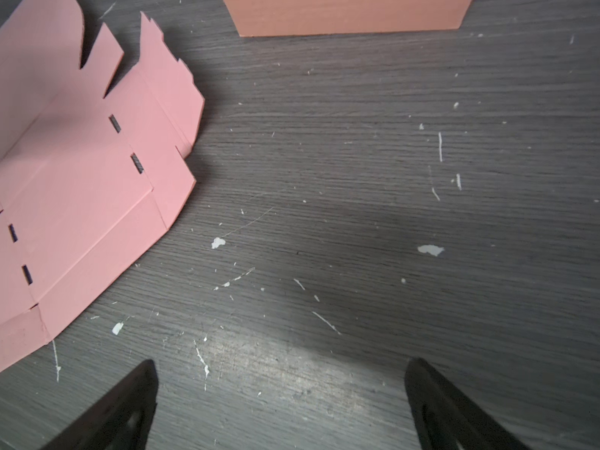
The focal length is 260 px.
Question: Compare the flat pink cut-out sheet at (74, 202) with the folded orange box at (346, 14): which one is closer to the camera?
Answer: the folded orange box

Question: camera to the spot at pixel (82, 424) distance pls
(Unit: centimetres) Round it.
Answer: 6 cm

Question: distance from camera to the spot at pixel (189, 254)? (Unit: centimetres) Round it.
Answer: 18 cm

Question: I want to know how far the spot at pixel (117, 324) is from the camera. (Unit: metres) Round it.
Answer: 0.19 m

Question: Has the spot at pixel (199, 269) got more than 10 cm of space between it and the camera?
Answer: yes

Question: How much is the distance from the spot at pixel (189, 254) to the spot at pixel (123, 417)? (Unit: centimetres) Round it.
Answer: 12 cm

